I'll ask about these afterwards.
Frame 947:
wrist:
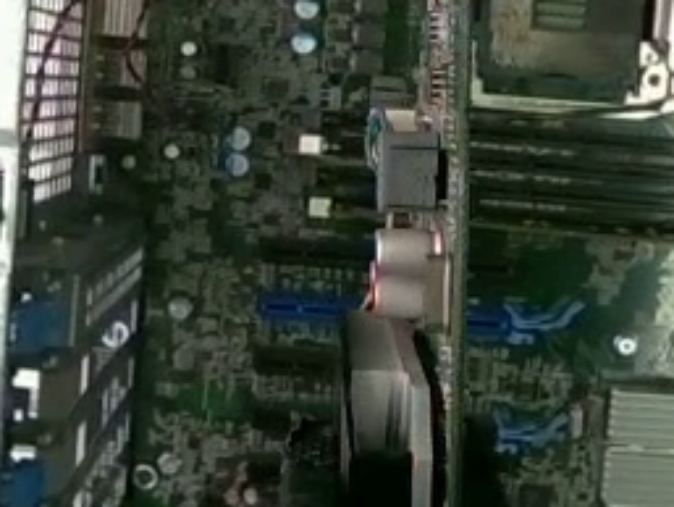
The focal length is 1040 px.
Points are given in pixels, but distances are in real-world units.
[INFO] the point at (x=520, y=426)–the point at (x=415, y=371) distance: 26.3 centimeters.
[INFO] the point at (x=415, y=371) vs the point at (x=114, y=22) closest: The point at (x=415, y=371).
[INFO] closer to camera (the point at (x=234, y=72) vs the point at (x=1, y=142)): The point at (x=1, y=142).
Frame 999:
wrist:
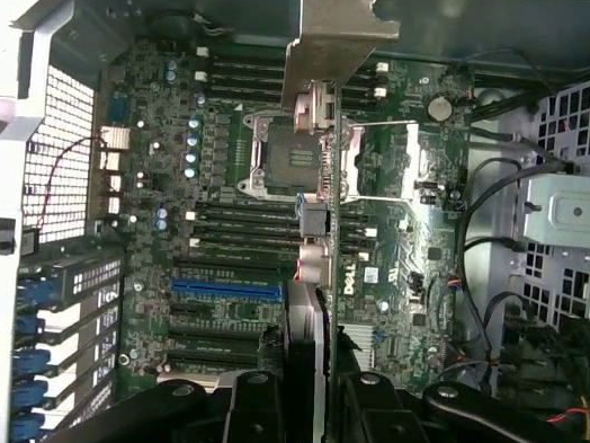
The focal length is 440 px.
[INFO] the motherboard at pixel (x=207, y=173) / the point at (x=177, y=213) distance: 4.3 centimeters.
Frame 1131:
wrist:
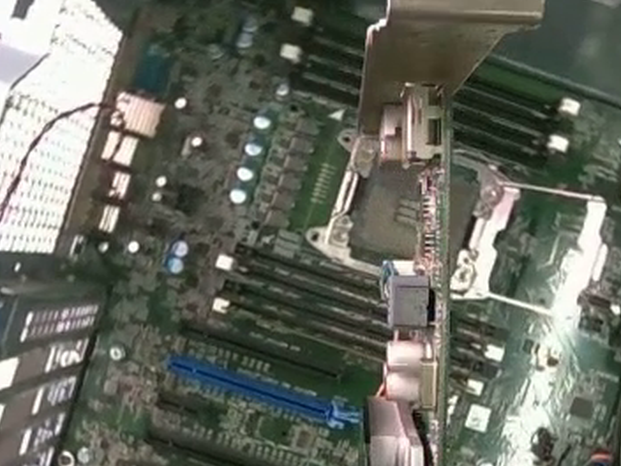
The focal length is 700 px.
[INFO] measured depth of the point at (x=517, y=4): 11.0 centimeters.
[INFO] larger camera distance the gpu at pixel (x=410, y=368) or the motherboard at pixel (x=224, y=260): The motherboard.
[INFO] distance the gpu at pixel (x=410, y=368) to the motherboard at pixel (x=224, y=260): 22.5 centimeters.
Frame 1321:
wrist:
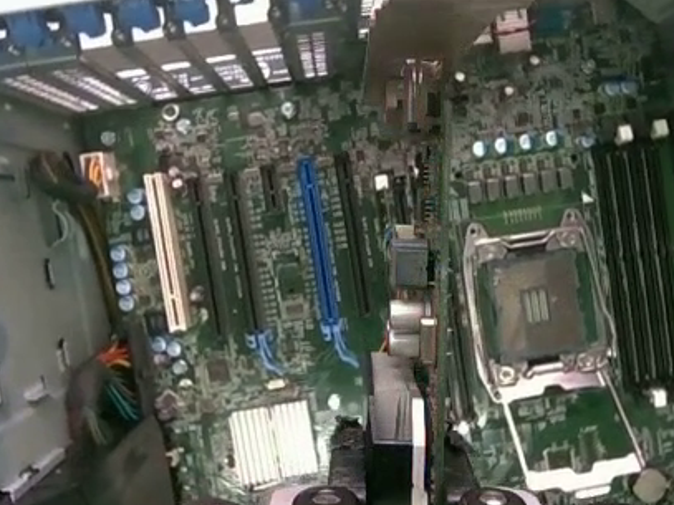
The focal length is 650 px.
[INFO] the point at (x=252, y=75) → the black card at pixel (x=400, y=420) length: 23.8 centimeters.
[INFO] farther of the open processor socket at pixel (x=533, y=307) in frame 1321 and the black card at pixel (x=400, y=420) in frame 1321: The open processor socket.
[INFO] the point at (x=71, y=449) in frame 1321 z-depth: 29.7 centimeters.
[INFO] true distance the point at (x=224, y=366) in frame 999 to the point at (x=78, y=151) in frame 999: 21.1 centimeters.
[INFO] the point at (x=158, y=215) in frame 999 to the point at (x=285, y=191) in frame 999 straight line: 10.9 centimeters.
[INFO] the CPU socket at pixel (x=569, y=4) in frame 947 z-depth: 36.6 centimeters.
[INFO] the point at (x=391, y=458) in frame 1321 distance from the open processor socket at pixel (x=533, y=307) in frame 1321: 25.6 centimeters.
